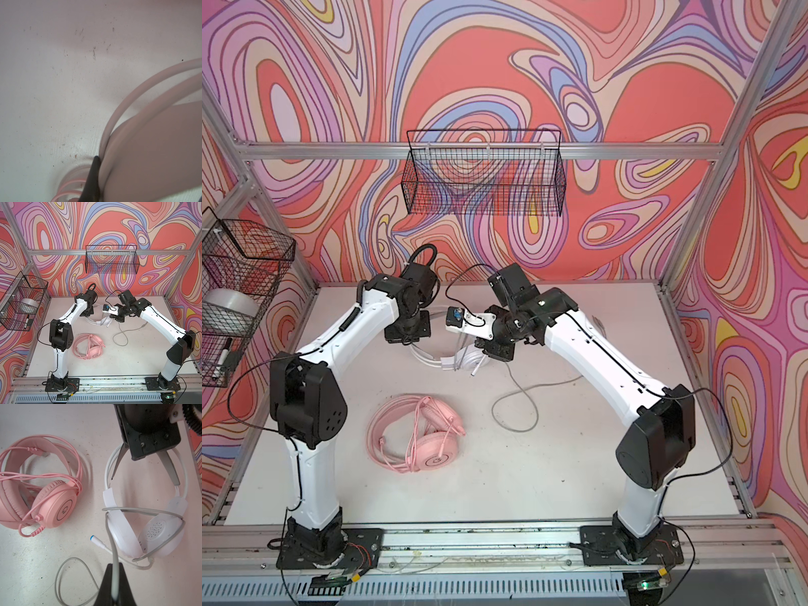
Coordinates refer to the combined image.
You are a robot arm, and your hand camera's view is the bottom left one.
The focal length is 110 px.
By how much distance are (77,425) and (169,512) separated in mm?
364

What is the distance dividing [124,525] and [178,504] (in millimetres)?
125

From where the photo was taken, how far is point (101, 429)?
0.379m

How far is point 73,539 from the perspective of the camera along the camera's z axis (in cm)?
31.4

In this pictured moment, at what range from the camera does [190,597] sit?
0.318m

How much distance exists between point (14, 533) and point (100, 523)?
0.687 feet

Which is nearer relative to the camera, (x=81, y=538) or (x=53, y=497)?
(x=53, y=497)

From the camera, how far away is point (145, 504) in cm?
35.2

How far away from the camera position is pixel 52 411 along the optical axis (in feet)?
1.215

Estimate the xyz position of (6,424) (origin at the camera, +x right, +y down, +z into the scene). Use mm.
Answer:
(-257, -209, 348)

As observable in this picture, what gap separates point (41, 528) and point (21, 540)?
90 millimetres

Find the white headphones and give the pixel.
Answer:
(145,526)

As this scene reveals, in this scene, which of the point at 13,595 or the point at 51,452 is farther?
the point at 51,452

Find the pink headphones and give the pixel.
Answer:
[33,502]

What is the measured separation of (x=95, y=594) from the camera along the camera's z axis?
297 millimetres

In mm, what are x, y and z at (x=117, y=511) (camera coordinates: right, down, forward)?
(30, 11, 197)

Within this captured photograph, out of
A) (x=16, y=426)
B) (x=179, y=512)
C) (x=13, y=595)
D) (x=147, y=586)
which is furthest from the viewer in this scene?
(x=16, y=426)

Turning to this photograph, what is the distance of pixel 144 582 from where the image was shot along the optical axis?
1.025 ft

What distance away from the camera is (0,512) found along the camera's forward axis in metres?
0.221
